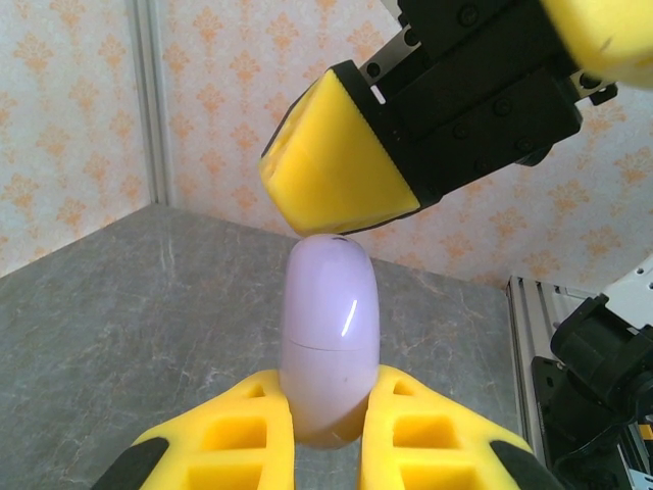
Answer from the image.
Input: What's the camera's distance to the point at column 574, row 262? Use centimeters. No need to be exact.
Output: Roughly 66 centimeters.
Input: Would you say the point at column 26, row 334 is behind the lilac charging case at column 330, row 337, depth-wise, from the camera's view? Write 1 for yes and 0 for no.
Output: 1
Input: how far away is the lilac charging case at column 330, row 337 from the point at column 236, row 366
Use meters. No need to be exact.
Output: Around 0.42 meters.
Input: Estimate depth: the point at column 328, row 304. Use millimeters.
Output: 75 millimeters from the camera.
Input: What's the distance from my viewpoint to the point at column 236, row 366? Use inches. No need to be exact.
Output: Estimated at 18 inches.
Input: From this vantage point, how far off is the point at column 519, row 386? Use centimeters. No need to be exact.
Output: About 48 centimeters.
